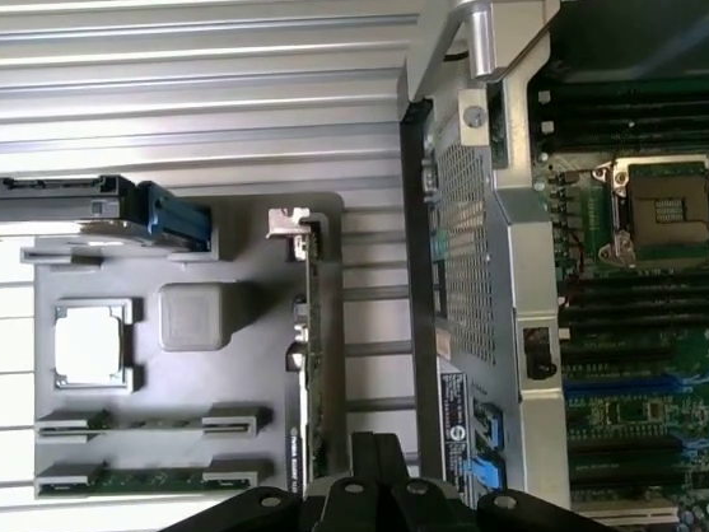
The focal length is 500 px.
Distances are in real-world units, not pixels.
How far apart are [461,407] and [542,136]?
0.194 metres

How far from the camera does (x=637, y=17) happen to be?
0.256m

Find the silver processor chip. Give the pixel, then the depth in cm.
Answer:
(93, 345), 33.0 cm

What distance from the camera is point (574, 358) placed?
34.5cm

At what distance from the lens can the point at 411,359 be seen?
1.186ft

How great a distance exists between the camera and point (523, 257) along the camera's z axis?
193 millimetres

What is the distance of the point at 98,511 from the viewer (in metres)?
0.348

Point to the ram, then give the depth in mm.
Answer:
[152, 479], 332 mm

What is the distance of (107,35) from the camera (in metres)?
0.363

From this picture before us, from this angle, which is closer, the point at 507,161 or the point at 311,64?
the point at 507,161

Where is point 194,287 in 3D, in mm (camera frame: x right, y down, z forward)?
(-69, 9, 212)

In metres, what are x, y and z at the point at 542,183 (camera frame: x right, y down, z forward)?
(0.128, -0.056, 0.343)

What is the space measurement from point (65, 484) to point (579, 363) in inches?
13.79

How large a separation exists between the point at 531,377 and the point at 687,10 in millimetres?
206

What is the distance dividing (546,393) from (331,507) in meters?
0.121

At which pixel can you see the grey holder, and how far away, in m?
(246, 367), 0.348 m

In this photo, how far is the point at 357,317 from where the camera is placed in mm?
362

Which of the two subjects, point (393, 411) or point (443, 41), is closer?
point (443, 41)

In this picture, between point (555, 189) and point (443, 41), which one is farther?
point (555, 189)

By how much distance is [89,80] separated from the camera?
361 mm
